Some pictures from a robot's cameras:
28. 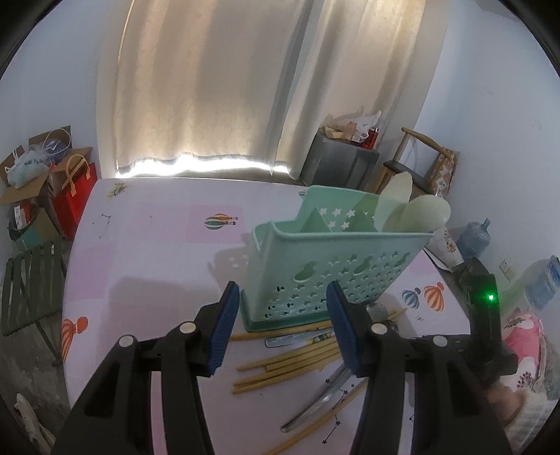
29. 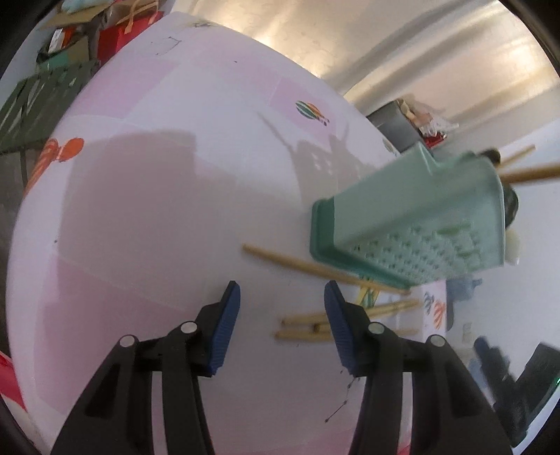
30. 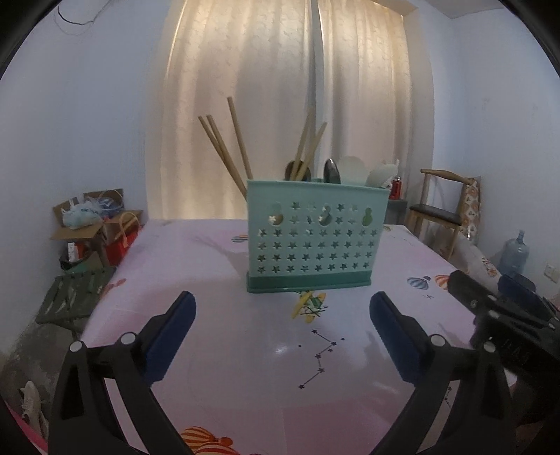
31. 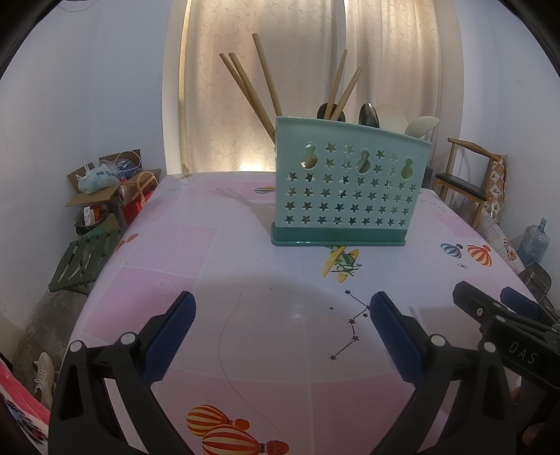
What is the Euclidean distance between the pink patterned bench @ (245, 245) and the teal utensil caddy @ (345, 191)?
129 millimetres.
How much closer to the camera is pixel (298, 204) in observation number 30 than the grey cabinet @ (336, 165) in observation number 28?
1238 millimetres.
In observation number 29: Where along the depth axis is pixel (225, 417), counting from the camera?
102 millimetres.
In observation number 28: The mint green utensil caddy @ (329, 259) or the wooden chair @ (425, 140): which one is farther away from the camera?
The wooden chair.
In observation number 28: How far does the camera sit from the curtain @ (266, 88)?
1186 millimetres.
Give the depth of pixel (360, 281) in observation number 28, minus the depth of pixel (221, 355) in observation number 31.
81 millimetres.
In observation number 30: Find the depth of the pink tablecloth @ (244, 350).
187 millimetres.
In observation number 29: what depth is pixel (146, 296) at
102 millimetres.
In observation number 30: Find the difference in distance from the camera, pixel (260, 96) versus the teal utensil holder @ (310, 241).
1039 millimetres.
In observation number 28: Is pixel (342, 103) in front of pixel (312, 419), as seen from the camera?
No.
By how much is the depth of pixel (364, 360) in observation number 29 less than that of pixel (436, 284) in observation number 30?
240 millimetres.
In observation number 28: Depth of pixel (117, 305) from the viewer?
199 millimetres.
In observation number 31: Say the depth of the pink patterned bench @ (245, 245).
251 millimetres.
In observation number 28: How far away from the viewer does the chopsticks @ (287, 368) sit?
207 millimetres.
